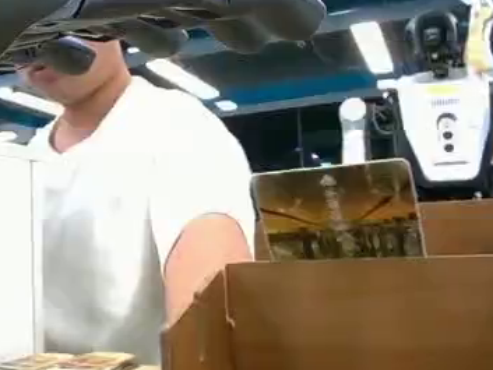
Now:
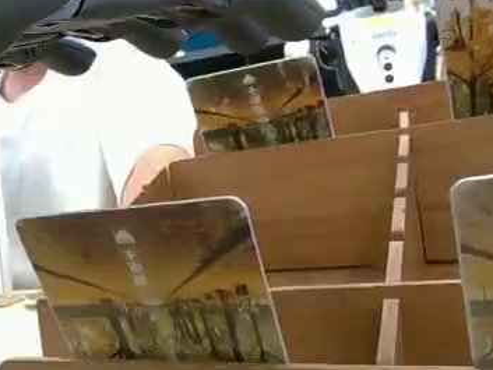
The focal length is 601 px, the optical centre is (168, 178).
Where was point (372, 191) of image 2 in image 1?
[478, 329]
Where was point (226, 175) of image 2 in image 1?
[296, 288]
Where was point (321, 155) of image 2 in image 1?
[413, 277]
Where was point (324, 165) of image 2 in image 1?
[414, 289]
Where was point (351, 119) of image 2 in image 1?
[444, 233]
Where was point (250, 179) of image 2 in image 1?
[325, 296]
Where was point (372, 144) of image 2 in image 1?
[475, 270]
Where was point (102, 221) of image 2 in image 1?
out of view
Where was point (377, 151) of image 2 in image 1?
[482, 278]
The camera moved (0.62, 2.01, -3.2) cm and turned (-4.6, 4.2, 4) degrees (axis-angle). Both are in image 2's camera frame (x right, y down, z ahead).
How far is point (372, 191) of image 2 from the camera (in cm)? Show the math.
Match in image 1: (478, 329)
Lens distortion: small
Corrected for the turn = (478, 329) rotated by (4.6, -4.2, -4) degrees = (428, 255)
Disparity in y = 255 - 191 = 64 px
Pixels from centre = 255 - 178 = 77 px
Depth = (focal length × move down - pixels from centre × move ahead) / disparity = (601 × 2.01 - 77 × (-3.2)) / 64 = (1208.01 - (-246.4)) / 64 = 1454.41 / 64 = 22.7 cm
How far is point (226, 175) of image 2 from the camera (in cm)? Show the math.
Match in image 1: (296, 288)
Lens distortion: small
Corrected for the turn = (296, 288) rotated by (4.6, -4.2, -4) degrees = (255, 230)
Disparity in y = 230 - 175 = 55 px
Pixels from centre = 230 - 178 = 52 px
Depth = (focal length × move down - pixels from centre × move ahead) / disparity = (601 × 2.01 - 52 × (-3.2)) / 55 = (1208.01 - (-166.4)) / 55 = 1374.41 / 55 = 25.0 cm
